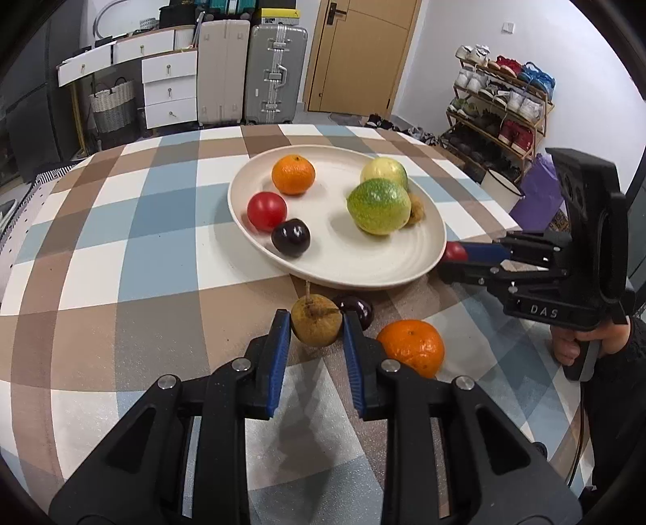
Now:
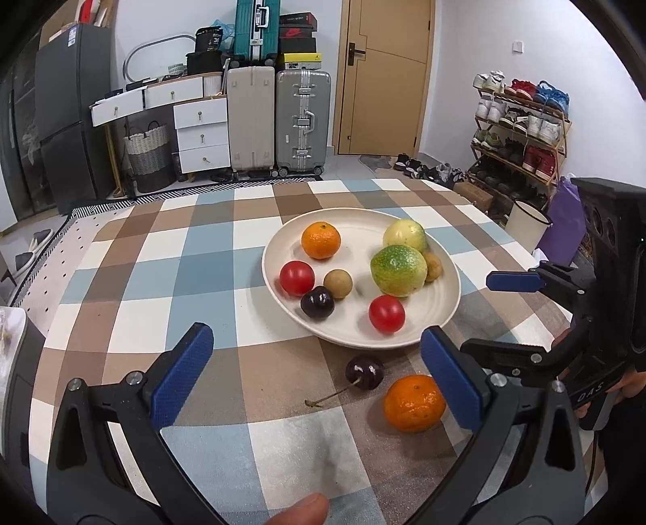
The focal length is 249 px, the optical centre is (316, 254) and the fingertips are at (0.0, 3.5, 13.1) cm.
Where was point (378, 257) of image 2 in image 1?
[357, 191]
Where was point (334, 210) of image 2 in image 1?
[308, 147]
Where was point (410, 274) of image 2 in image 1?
[393, 209]
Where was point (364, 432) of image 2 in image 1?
[351, 389]
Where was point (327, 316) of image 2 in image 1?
[301, 252]
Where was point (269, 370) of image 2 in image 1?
[235, 316]
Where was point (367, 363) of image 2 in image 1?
[355, 298]
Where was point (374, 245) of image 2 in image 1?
[350, 184]
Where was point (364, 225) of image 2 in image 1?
[339, 165]
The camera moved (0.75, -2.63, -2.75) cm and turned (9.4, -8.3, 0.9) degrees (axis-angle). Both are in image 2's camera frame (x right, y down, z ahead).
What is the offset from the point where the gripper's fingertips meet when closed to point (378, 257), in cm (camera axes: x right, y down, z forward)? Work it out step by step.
Match in image 1: (357, 191)
Lens distortion: too large to triangulate
Depth ≈ 24.5 cm
Right of the camera ≈ 6.3 cm
Down from the camera ≈ 0.3 cm
Offset = (right, down, depth) − fingertips = (6.3, 0.3, 24.5) − (0.0, 3.5, 13.1) = (6.3, -3.2, 11.4) cm
Would the fingertips close on that exact spot? no
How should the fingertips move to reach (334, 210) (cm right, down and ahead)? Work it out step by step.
Match in image 1: (308, 147)
Lens distortion: too large to triangulate
Depth ≈ 34.8 cm
Right of the camera = (x − centre x) × depth ÷ focal length = (334 − 316) × 34.8 ÷ 249 = 2.5 cm
Down from the camera = (y − centre y) × depth ÷ focal length = (210 − 254) × 34.8 ÷ 249 = -6.1 cm
Offset = (right, down, depth) − fingertips = (2.5, -6.1, 34.8) − (0.0, 3.5, 13.1) = (2.5, -9.6, 21.7) cm
Would the fingertips close on that exact spot? no
